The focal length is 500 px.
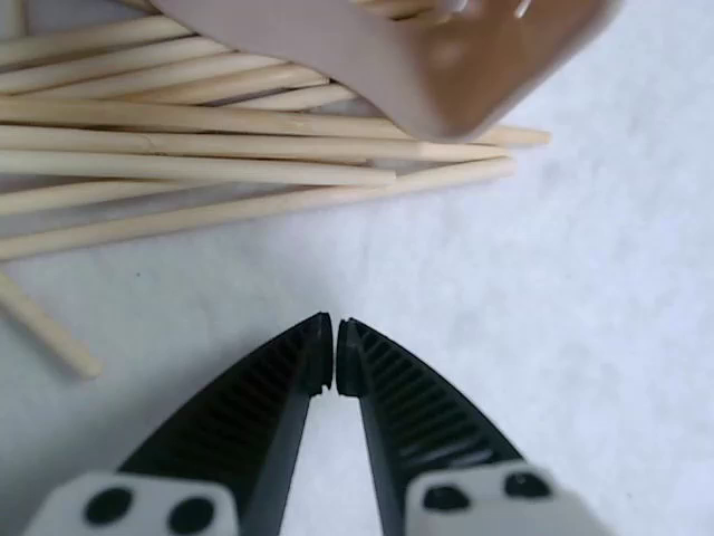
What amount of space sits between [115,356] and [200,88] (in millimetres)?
74

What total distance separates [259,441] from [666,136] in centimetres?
15.2

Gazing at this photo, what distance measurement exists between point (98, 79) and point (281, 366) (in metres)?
0.090

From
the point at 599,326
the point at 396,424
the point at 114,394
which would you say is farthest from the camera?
the point at 599,326

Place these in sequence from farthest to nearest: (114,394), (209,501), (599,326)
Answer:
(599,326)
(114,394)
(209,501)

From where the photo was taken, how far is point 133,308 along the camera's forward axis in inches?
5.17

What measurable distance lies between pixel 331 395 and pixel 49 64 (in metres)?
0.115

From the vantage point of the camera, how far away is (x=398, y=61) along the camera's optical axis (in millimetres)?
145

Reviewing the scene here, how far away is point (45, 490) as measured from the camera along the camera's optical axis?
125 millimetres

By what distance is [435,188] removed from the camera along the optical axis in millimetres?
147

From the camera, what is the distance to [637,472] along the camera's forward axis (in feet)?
0.482

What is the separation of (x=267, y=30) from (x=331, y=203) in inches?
1.99

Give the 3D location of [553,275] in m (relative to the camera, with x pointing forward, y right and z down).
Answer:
(0.149, 0.055, 0.002)

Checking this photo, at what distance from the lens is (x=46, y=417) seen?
12.6 cm

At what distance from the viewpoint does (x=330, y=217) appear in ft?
0.464

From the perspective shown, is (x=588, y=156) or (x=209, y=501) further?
(x=588, y=156)

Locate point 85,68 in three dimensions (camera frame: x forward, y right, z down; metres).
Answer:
(0.133, -0.074, -0.052)

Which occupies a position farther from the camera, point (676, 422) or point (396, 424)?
point (676, 422)

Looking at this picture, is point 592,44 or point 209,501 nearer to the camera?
point 209,501

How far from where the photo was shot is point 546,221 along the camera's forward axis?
151mm

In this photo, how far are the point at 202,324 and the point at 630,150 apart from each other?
13.8 cm

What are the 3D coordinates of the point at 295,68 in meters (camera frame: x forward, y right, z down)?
(0.141, -0.020, -0.056)

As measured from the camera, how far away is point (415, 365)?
0.372 ft
